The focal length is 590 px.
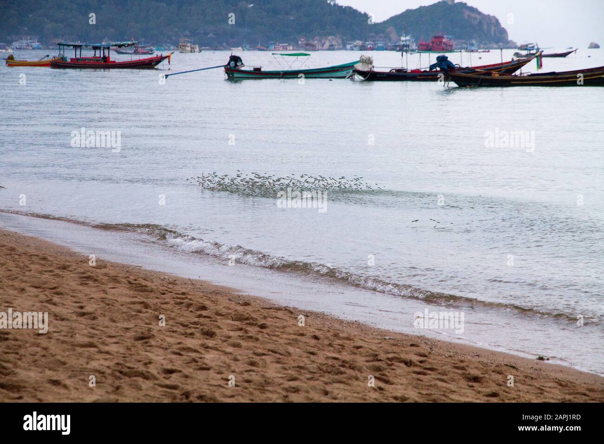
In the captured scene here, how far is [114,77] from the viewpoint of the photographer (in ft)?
251

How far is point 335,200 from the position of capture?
14633 millimetres

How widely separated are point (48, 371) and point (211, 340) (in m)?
1.61

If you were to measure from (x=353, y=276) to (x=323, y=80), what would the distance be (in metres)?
70.9

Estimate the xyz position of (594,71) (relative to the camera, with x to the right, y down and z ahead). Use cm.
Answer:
(2737, -1411, 5497)

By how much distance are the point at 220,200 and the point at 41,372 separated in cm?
1009

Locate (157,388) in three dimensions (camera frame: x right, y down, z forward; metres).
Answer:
(-1.12, 1.29, 4.53)

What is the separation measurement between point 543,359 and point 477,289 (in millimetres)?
2406

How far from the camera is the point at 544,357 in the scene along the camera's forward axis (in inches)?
246

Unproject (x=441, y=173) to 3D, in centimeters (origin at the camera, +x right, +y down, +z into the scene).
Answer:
(447, -157, 1886)

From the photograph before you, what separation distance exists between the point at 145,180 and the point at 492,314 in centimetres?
1202

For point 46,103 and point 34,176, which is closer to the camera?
point 34,176

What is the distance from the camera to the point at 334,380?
4.99 metres

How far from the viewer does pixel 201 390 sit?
455cm

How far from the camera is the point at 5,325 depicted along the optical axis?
5691 mm

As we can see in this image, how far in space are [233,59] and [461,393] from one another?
7208 cm

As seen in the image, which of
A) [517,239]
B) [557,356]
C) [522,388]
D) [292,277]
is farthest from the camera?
[517,239]

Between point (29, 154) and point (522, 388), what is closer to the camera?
point (522, 388)

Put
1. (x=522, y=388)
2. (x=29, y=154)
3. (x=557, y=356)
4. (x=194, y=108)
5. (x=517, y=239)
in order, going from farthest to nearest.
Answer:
(x=194, y=108) > (x=29, y=154) > (x=517, y=239) > (x=557, y=356) > (x=522, y=388)

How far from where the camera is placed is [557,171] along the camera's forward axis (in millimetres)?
19078

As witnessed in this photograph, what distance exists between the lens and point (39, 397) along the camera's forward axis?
4.22m

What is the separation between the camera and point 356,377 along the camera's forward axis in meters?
5.11

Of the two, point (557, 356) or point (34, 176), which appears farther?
point (34, 176)
